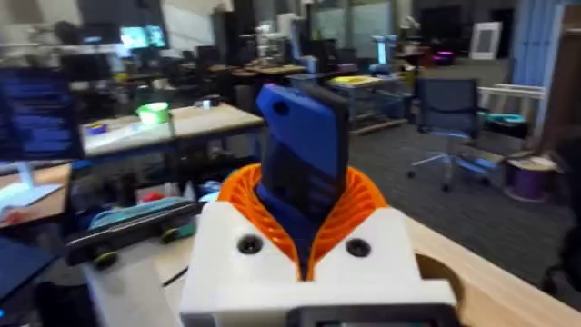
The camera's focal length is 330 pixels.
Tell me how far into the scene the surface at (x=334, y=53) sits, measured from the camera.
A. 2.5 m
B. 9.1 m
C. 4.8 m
C

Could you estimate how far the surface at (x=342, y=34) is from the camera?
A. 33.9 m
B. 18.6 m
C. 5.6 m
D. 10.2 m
C

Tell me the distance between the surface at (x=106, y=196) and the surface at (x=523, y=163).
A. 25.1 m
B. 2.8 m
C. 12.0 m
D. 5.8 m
B

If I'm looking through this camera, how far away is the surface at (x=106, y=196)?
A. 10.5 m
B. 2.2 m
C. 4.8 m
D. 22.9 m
B

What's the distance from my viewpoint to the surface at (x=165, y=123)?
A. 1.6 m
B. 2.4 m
B

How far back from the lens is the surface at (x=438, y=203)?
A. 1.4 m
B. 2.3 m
B

